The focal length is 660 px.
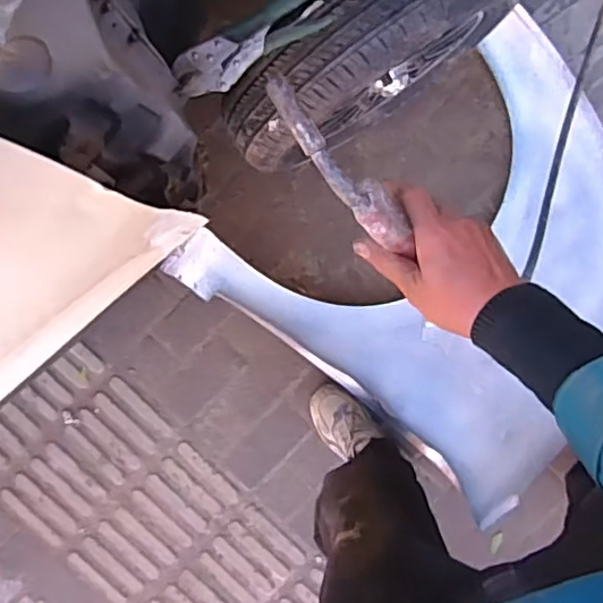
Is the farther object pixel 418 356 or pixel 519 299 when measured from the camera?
pixel 418 356

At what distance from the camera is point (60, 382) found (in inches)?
56.39

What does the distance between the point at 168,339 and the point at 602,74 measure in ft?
3.403

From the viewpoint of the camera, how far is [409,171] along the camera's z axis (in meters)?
1.333

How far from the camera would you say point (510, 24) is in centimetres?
121.3

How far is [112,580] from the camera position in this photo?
149.5 centimetres

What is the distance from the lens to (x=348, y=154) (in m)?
1.276

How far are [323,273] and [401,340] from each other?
0.211 meters

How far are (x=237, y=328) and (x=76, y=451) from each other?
0.443 metres

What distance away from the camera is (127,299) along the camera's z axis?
1400 mm

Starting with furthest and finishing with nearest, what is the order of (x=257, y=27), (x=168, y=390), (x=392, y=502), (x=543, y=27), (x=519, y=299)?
(x=168, y=390)
(x=543, y=27)
(x=392, y=502)
(x=257, y=27)
(x=519, y=299)

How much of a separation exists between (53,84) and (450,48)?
33.49 inches

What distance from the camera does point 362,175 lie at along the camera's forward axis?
1.315m

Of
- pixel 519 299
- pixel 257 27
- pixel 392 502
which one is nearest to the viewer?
pixel 519 299

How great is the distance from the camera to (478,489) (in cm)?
130.3

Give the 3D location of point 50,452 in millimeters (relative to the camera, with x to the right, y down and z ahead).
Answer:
(-539, 324, 1471)

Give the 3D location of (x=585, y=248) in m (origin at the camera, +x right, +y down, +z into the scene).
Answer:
(0.571, -0.106, 1.284)

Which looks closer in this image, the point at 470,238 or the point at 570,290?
the point at 470,238

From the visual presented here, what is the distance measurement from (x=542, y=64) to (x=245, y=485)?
1063 millimetres

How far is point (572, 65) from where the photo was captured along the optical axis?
126.8 cm

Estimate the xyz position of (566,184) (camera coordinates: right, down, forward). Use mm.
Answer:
(533, -236, 1282)

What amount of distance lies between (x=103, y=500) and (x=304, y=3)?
1.146 metres

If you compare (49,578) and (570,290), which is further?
(49,578)
